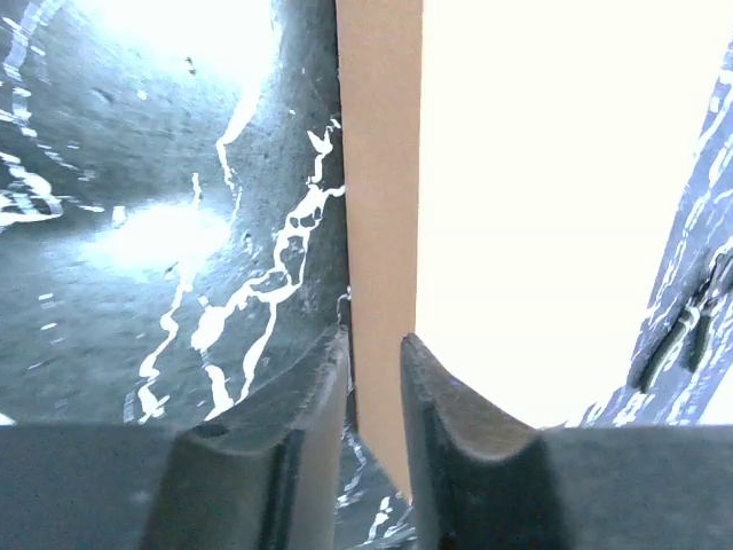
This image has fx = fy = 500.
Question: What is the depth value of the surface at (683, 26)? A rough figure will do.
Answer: roughly 210 millimeters

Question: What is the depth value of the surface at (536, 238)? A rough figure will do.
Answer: roughly 220 millimeters

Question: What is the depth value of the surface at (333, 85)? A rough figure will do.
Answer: roughly 206 millimeters

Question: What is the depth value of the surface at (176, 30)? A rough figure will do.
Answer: roughly 168 millimeters

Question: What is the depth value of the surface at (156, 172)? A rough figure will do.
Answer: roughly 183 millimeters

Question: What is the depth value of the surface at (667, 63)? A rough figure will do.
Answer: roughly 214 millimeters

